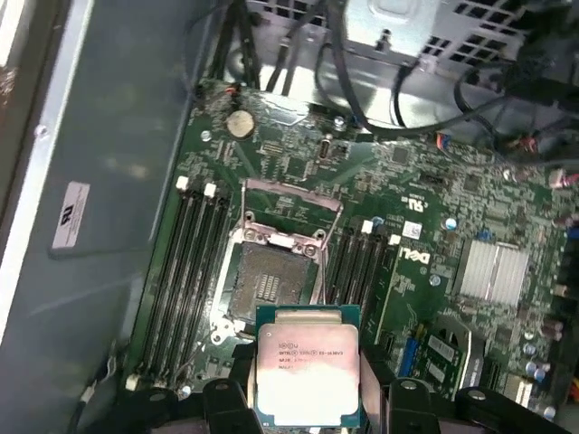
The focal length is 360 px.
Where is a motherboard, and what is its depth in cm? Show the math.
Pixel: (290, 210)
Edge pixels: (158, 232), (566, 326)
Span in the image = √((566 − 158)² + (326 − 232)²) = 419 px
Real span ≈ 31.7 cm
Depth = focal length × real span ÷ span in the image = 360 × 31.7 ÷ 419 = 27.2 cm
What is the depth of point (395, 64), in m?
0.29
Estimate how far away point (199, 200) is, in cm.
26.5
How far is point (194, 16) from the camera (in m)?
0.24
